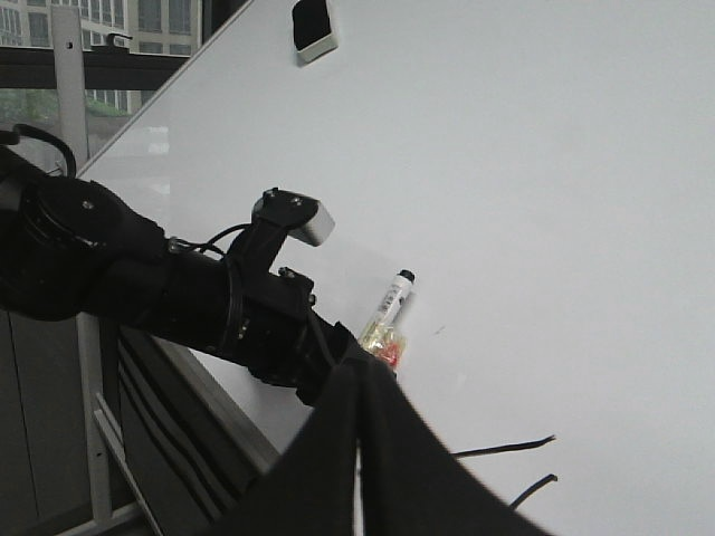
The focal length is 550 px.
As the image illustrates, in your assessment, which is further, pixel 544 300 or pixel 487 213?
pixel 487 213

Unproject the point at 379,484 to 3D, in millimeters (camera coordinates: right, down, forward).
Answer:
(2, 31, 74)

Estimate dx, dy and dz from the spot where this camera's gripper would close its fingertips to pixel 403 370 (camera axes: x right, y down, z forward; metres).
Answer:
(0.031, 0.055, 0.301)

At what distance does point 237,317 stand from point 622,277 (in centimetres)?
25.9

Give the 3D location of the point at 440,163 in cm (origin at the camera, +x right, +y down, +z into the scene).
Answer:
(7.5, -8.9, 52.3)

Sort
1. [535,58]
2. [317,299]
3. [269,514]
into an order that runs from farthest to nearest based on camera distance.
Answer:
[535,58] → [317,299] → [269,514]

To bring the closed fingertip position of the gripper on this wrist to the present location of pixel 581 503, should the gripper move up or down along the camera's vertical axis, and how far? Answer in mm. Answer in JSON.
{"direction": "down", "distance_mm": 110}

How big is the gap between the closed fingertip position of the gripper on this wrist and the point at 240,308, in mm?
210

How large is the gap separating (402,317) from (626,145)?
0.22 m

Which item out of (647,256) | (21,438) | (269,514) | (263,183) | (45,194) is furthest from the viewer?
(21,438)

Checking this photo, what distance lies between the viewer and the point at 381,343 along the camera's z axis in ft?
1.37

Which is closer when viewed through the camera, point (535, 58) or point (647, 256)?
point (647, 256)

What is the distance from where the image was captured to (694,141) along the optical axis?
40.7 centimetres

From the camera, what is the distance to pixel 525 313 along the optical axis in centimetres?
39.7

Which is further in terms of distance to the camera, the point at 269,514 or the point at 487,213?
the point at 487,213

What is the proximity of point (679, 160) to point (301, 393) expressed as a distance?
1.047ft

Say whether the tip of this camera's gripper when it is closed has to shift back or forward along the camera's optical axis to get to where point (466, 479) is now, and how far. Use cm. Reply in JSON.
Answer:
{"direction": "back", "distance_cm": 4.5}

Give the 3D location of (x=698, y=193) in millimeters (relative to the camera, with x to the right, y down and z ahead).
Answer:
(235, -44, 385)

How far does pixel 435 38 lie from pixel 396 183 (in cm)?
21.1

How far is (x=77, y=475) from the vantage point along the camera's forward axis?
3.791ft

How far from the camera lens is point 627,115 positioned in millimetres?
448

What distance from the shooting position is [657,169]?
1.344 feet

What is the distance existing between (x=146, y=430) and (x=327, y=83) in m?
0.53

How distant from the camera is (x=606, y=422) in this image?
334 mm

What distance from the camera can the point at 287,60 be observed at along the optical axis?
77.7 cm

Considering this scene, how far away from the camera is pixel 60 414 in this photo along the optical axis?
107.8cm

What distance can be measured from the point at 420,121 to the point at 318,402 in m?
0.51
